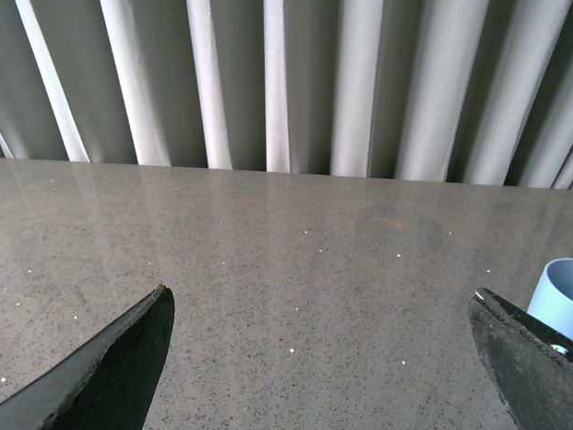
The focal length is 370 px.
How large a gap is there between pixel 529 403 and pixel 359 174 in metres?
0.67

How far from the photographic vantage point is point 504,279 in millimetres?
472

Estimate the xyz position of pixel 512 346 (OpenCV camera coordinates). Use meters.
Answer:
(0.051, 0.030, 0.082)

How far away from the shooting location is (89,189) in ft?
2.25

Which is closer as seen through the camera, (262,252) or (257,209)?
(262,252)

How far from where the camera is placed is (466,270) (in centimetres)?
48.6

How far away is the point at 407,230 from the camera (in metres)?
0.57

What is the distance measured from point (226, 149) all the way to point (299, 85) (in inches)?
7.51

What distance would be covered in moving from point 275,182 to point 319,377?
43.4cm

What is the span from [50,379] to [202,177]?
27.07 inches

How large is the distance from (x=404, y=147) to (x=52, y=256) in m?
0.62

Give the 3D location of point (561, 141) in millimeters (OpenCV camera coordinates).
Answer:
(492, -131, 656)

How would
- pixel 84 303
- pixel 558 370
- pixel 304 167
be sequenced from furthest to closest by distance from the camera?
pixel 304 167, pixel 84 303, pixel 558 370

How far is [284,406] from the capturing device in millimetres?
322

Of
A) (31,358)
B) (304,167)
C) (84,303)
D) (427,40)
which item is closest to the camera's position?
(31,358)

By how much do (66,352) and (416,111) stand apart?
2.066 ft

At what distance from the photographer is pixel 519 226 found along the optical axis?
58.3 centimetres

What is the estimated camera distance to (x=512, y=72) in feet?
1.96

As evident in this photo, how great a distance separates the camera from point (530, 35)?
563mm

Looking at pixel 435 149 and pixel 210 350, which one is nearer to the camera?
pixel 210 350

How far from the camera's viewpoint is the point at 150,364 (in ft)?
0.28

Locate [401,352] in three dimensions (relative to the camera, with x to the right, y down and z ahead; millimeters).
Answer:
(118, 140, 374)

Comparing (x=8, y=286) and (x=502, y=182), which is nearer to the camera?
(x=8, y=286)
